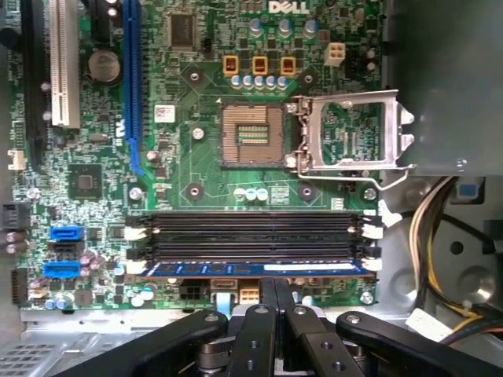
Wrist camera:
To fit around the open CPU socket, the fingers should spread 1.6 inches.
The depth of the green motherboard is 8.1 inches.
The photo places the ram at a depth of 7.4 inches.
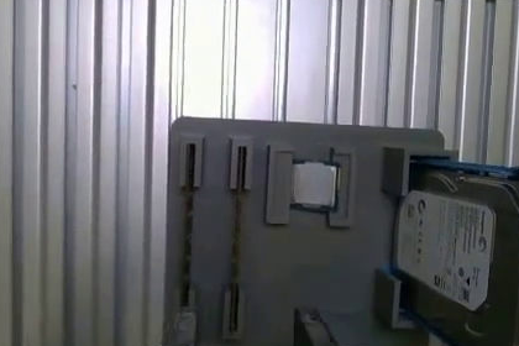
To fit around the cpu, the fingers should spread 1.2 inches.
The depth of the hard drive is 10.6 inches.
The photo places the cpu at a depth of 14.1 inches.
